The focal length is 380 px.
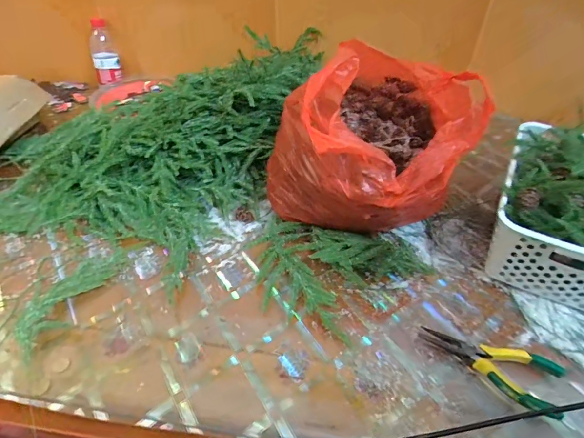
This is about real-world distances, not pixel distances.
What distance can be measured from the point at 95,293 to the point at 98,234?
0.126m

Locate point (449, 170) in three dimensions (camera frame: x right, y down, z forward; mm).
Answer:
(210, -64, 506)

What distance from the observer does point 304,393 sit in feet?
1.427

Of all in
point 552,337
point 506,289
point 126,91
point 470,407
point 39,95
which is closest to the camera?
point 470,407

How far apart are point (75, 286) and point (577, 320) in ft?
2.234

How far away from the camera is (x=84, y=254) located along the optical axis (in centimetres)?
59.5

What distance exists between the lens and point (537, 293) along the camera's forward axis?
51.6 cm

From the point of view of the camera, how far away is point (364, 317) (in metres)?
0.509

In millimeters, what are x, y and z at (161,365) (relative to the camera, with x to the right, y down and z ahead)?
(-162, 181, 468)

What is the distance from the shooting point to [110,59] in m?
0.966

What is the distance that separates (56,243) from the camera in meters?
0.612

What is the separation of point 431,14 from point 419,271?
67.5cm

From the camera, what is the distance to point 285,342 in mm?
487

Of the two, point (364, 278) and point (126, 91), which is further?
point (126, 91)

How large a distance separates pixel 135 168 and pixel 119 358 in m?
0.344

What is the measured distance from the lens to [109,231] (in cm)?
62.8

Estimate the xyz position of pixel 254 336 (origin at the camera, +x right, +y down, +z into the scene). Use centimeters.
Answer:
(-4.8, 15.3, 49.3)

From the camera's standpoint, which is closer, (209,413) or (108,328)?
(209,413)

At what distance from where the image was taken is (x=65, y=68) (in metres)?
1.171

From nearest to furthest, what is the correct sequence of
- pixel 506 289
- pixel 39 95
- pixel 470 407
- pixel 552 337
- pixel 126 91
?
pixel 470 407 → pixel 552 337 → pixel 506 289 → pixel 39 95 → pixel 126 91

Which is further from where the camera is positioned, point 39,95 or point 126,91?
point 126,91

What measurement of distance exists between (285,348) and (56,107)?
2.843 feet

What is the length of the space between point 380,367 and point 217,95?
0.560 meters
